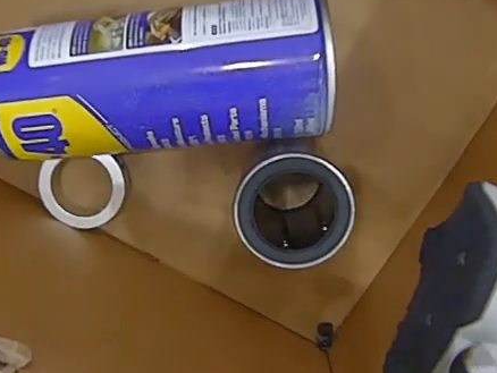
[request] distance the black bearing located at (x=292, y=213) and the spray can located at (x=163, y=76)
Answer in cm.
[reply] 9.0 cm
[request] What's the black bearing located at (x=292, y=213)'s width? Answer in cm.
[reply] 5.1 cm
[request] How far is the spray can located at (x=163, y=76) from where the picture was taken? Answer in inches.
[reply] 9.0 in
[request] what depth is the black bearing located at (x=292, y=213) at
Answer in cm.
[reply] 26.0 cm
